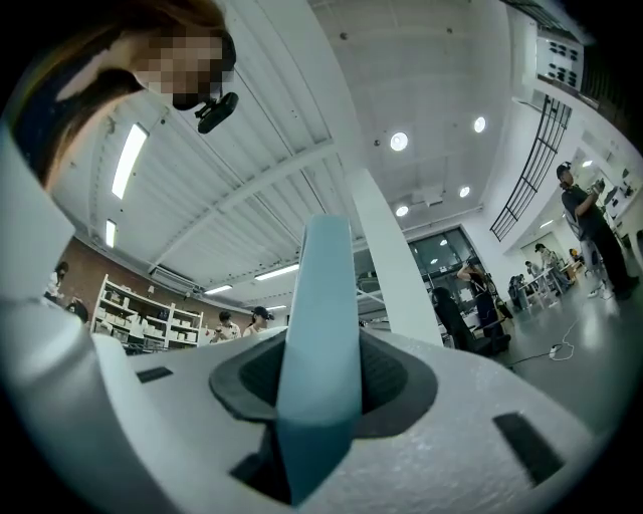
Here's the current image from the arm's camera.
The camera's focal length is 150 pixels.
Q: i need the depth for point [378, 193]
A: Roughly 1239 millimetres.
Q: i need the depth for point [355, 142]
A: Roughly 1318 millimetres.
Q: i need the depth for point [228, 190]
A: Roughly 1789 millimetres.
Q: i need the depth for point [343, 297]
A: Roughly 96 millimetres.
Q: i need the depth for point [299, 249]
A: Roughly 3156 millimetres.
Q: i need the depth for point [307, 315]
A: Roughly 87 millimetres.
